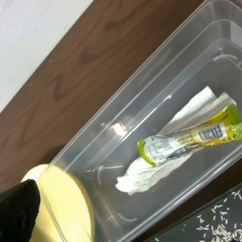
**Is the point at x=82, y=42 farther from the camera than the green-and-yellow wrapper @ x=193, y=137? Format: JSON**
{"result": true}

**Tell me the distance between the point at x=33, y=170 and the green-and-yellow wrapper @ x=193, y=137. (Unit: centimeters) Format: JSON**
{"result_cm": 32.8}

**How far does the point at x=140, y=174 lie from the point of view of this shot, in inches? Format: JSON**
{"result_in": 12.0}

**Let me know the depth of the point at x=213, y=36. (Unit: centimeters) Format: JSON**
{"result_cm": 29.2}

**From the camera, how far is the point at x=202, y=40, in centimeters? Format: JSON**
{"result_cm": 29.1}

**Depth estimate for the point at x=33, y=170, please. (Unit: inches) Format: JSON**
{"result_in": 17.3}

